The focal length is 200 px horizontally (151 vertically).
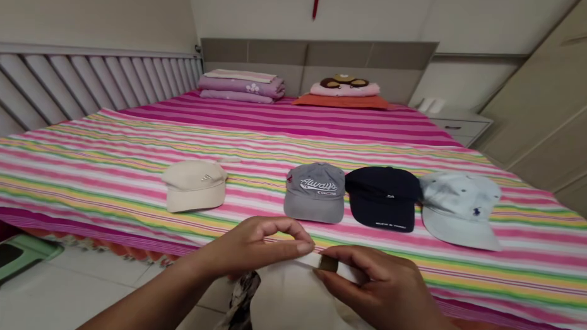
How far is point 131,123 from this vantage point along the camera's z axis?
3.295 ft

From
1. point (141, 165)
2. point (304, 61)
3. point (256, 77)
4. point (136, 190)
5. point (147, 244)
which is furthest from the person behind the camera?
point (304, 61)

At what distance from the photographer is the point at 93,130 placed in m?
0.871

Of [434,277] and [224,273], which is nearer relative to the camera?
[224,273]

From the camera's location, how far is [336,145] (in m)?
0.954

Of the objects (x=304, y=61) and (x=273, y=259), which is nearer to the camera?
(x=273, y=259)

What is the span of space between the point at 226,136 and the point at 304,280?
90.0 cm

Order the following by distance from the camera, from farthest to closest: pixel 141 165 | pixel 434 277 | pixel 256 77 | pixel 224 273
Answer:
1. pixel 256 77
2. pixel 141 165
3. pixel 434 277
4. pixel 224 273

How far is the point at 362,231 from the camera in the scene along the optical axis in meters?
0.477

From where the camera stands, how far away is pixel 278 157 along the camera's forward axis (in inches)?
30.72

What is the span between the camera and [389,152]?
0.934m

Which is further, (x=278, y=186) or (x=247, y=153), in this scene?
(x=247, y=153)

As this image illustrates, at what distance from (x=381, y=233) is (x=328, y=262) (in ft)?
1.126

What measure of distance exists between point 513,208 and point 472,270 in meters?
0.336

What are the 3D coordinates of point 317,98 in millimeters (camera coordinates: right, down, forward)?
(177, -678, 1690)

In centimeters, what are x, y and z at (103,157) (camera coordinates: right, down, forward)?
(-70.4, -4.0, 66.0)

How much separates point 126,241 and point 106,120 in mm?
922

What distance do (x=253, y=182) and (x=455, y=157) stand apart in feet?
2.814

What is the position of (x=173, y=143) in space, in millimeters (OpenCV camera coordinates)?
(-519, -125, 813)

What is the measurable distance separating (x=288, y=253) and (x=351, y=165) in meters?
0.643

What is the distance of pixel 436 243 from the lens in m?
0.475

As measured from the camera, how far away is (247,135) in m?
0.986

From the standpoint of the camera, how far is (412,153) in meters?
0.940
